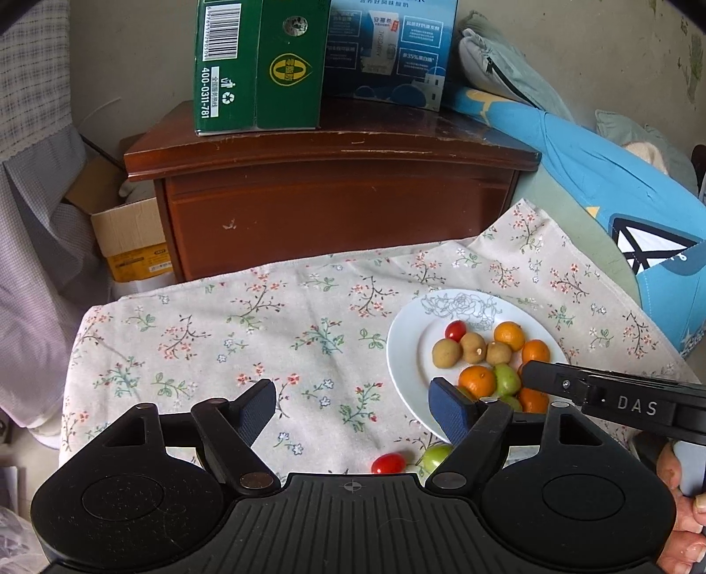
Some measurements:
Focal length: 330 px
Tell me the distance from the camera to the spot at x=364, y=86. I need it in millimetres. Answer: 464 millimeters.
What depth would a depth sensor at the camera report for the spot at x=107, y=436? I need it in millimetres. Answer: 66 millimeters.
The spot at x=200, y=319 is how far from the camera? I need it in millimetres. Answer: 309 millimeters.
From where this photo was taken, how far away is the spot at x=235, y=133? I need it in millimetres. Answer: 252 millimeters.
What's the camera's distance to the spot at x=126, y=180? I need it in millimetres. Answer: 489 millimeters.
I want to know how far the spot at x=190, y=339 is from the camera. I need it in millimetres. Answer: 292 millimeters.
